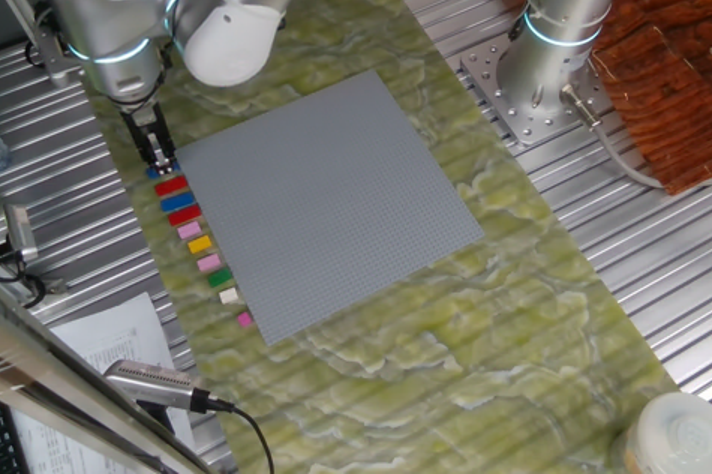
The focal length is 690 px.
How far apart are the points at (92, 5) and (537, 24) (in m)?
0.64
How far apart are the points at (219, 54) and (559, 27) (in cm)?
54.4
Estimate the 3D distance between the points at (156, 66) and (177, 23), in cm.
14.3
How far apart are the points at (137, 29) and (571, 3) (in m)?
0.60
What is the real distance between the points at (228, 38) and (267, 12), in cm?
5.1
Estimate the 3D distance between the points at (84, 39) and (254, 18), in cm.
22.2
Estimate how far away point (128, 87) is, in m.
0.89
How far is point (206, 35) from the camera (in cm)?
74.9
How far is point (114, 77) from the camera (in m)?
0.87
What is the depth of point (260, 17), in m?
0.75
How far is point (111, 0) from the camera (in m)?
0.77
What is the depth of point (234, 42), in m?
0.76
